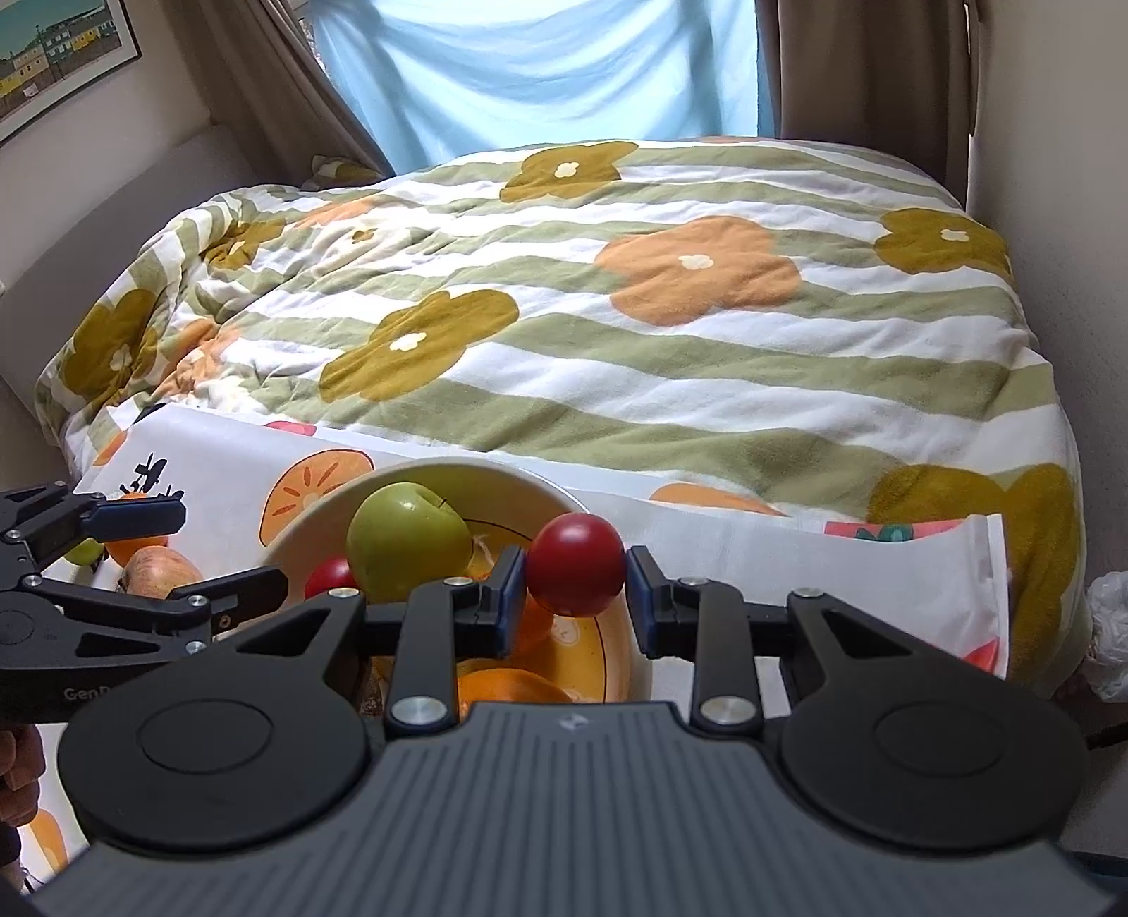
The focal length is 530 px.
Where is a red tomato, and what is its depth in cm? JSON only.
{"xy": [573, 565], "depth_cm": 13.5}
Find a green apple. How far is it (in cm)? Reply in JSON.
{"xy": [409, 539], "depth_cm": 19.9}
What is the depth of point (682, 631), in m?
0.096
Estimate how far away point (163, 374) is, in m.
0.871
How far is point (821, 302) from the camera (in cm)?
59.1
